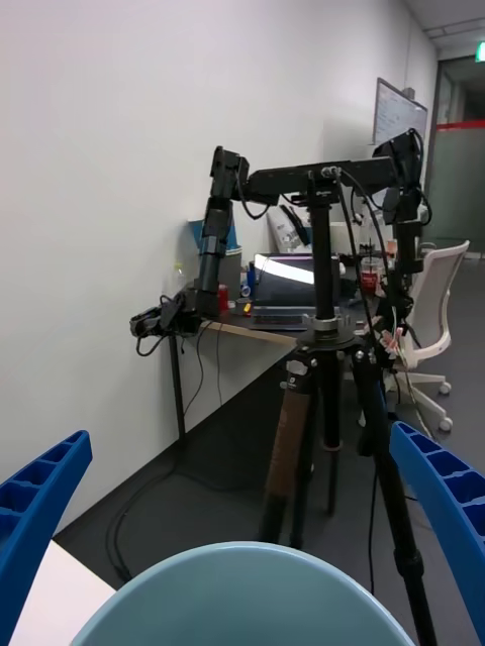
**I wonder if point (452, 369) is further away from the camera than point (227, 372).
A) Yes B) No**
A

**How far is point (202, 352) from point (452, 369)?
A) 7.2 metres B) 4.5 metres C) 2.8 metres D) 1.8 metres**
D

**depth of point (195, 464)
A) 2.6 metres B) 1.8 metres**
B

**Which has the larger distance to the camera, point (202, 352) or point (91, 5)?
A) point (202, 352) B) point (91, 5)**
A

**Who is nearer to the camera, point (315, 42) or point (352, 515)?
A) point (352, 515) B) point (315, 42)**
A

